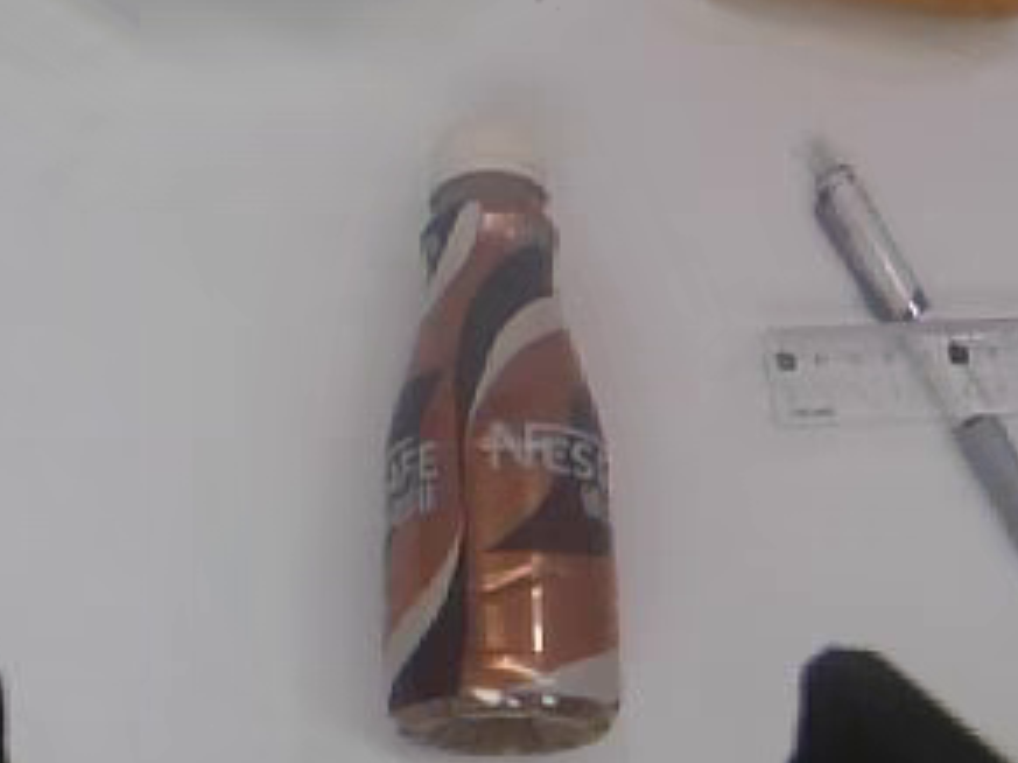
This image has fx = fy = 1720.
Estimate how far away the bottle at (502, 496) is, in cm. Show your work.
Physical size ≈ 15.4 cm
Edges: (502, 162), (502, 754)
Size in pixels = 754 − 162 = 592 px
Distance from the camera = focal length × physical size / size in pixels = 1720 × 15.4 / 592 = 44.7 cm
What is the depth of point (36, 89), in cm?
50.6
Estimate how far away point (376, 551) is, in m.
0.459
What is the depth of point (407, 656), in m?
0.405
